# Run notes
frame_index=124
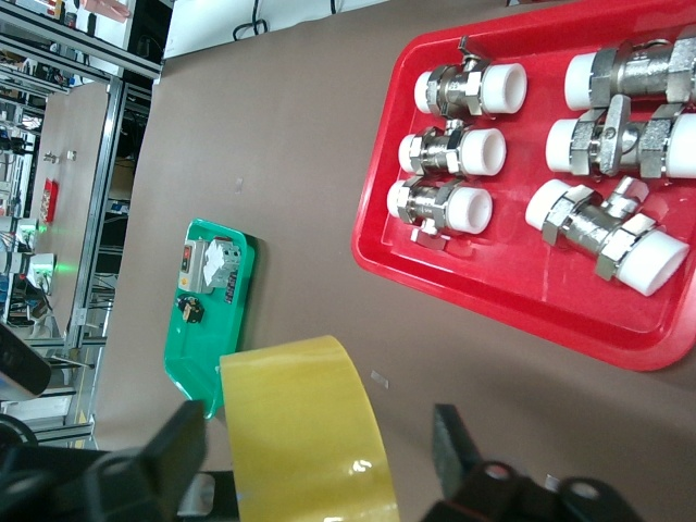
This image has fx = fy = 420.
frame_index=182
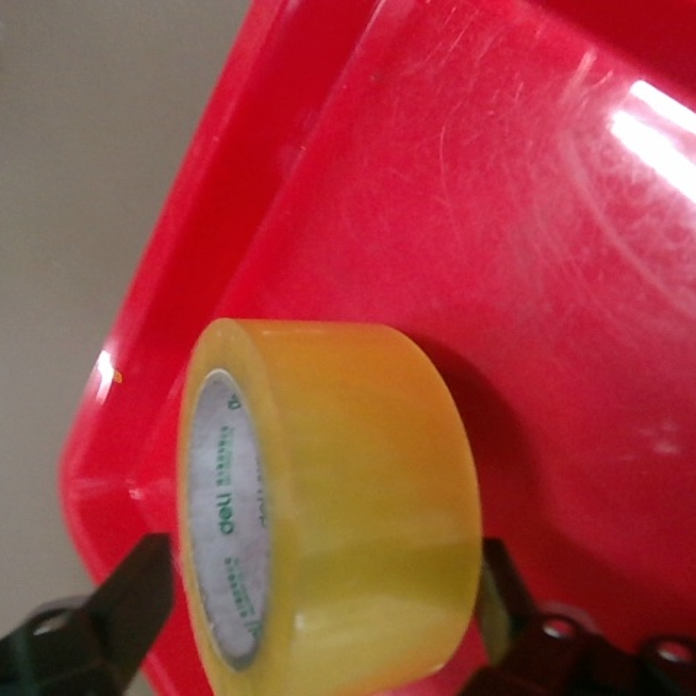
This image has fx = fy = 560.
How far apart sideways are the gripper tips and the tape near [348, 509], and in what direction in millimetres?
7 mm to the right
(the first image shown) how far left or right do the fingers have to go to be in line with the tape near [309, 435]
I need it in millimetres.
4 mm to the left
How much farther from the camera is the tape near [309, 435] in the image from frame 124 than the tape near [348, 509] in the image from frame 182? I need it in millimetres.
37 mm
